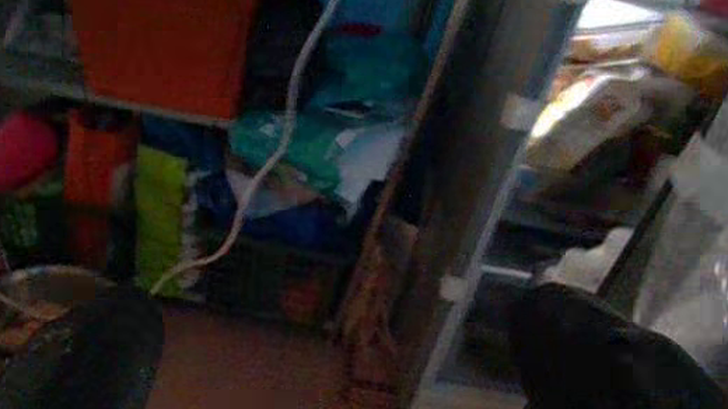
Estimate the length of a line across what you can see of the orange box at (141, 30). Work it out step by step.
Physical size ≈ 24.3 cm
Edges: (72, 17), (245, 52)
Size in the image = sqrt((245 - 72)^2 + (52 - 17)^2) = 177 px
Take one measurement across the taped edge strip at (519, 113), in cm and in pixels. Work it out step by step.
Physical size ≈ 4.1 cm
Edges: (503, 109), (537, 118)
Size in the image = sqrt((537 - 503)^2 + (118 - 109)^2) = 35 px
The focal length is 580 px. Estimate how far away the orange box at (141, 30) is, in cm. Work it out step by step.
Depth = focal length * physical size / size in the image = 580 * 24.3 / 177 = 79.6 cm
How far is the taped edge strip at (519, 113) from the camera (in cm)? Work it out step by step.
Depth = focal length * physical size / size in the image = 580 * 4.1 / 35 = 67.9 cm
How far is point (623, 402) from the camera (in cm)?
6.8
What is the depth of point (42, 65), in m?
0.926
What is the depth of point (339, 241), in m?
1.001
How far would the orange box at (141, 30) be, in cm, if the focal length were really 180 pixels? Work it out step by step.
Depth = focal length * physical size / size in the image = 180 * 24.3 / 177 = 24.7 cm
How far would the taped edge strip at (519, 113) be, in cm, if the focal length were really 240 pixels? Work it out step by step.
Depth = focal length * physical size / size in the image = 240 * 4.1 / 35 = 28.1 cm
